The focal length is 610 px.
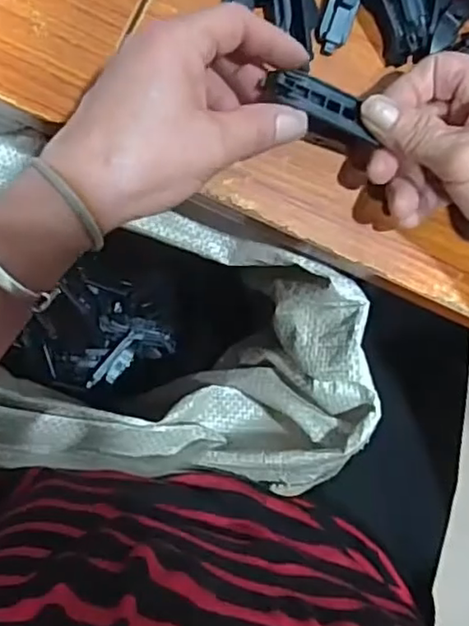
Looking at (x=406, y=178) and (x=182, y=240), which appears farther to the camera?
(x=182, y=240)

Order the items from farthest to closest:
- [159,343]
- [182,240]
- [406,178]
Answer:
[159,343] > [182,240] > [406,178]

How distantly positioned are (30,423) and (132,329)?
0.807 ft

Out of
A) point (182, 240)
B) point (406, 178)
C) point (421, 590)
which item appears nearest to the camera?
point (406, 178)

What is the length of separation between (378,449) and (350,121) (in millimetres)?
242

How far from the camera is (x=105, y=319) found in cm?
63.8

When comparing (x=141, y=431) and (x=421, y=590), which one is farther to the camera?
(x=421, y=590)

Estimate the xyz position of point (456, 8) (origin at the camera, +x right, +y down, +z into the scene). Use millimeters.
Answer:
(125, -173, 339)

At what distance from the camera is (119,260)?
2.210 feet

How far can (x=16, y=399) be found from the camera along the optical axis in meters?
0.393

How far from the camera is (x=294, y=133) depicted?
292 mm

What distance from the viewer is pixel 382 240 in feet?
1.138

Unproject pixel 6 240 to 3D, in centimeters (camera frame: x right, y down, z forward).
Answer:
(-9.3, -3.0, 24.0)

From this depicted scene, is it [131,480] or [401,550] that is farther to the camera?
[401,550]

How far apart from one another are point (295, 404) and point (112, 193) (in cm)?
22.8

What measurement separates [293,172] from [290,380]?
15.0cm

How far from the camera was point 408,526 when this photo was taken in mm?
449

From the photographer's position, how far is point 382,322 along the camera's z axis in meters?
0.483

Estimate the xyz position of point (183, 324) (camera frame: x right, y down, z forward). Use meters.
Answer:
(-0.057, 0.011, 0.666)

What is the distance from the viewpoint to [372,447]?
449mm

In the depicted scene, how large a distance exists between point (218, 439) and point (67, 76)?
258 millimetres

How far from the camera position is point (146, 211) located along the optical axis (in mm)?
253

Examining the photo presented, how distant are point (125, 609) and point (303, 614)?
0.242 ft
